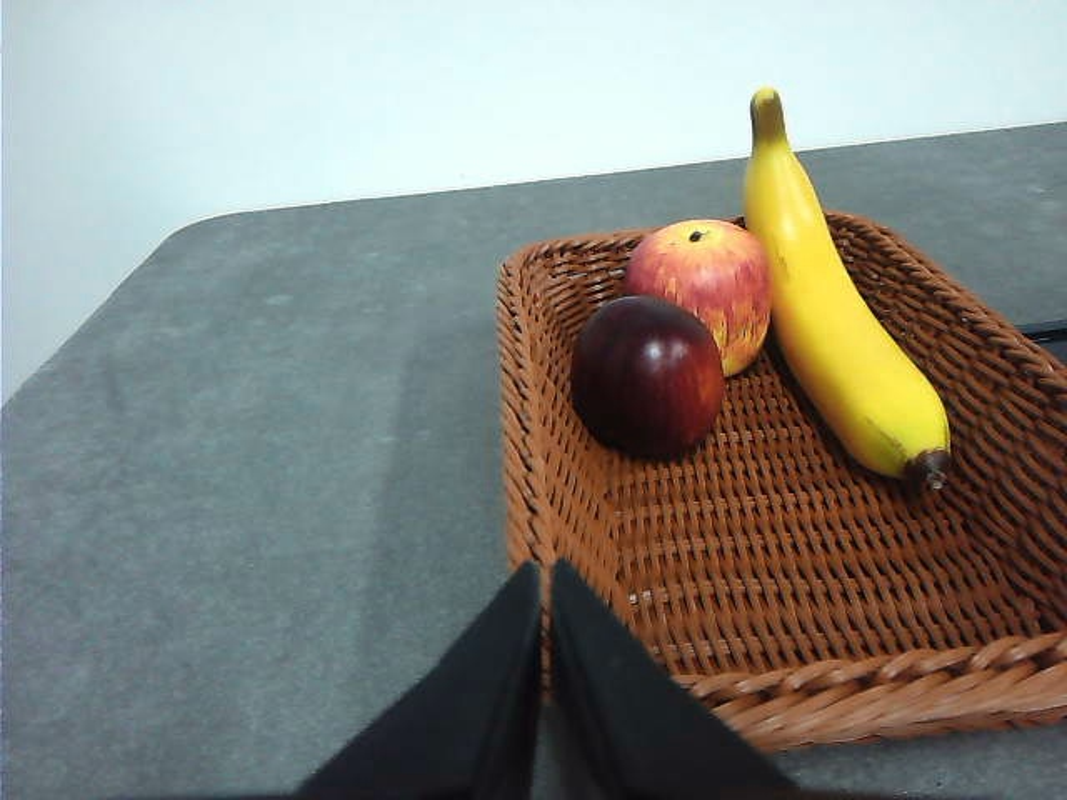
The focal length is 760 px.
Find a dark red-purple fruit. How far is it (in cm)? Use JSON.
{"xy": [646, 367], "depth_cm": 29.6}
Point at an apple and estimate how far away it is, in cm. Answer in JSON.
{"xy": [706, 265], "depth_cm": 33.5}
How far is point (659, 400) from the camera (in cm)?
29.8
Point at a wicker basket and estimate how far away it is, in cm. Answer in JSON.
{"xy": [831, 604], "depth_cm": 25.4}
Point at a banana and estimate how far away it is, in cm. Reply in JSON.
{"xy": [872, 395], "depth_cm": 29.2}
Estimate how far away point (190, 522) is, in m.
0.329
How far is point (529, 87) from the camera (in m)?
0.670
